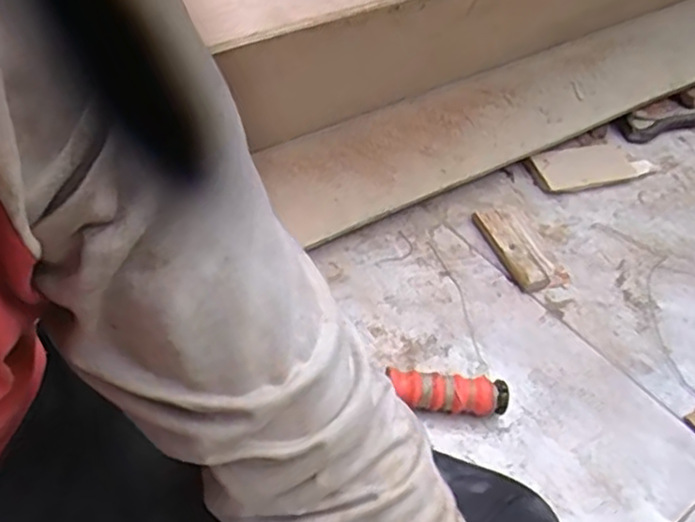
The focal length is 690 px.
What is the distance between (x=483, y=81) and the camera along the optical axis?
808 mm

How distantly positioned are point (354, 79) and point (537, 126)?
0.843 feet

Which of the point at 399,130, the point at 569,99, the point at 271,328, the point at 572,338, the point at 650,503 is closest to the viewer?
the point at 271,328

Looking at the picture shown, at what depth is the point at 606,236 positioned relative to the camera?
2.530ft

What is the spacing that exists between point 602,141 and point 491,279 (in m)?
0.30

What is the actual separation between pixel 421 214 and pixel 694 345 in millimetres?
296

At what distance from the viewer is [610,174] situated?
0.85 m

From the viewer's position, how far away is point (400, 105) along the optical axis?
768mm

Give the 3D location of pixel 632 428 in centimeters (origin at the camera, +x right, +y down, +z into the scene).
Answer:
(24.6, 14.5, 61.3)

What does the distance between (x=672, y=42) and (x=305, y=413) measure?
0.85 meters

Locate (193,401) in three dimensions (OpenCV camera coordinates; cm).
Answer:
(-5.8, 5.3, 25.8)

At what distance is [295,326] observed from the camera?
0.27 metres

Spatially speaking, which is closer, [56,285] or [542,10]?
[56,285]

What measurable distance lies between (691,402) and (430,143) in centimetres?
35.6

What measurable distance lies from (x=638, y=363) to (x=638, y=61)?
43.3 centimetres

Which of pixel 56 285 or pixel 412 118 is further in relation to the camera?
pixel 412 118

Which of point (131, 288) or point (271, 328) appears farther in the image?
point (271, 328)

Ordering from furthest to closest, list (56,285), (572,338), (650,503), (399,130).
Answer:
(399,130), (572,338), (650,503), (56,285)

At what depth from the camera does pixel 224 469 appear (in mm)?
289

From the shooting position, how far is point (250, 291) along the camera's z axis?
9.94 inches

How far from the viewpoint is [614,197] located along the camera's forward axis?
82.6cm

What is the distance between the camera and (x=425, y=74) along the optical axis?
0.75 m

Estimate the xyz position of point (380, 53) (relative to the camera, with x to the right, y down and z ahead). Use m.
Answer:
(0.030, -0.195, 0.648)
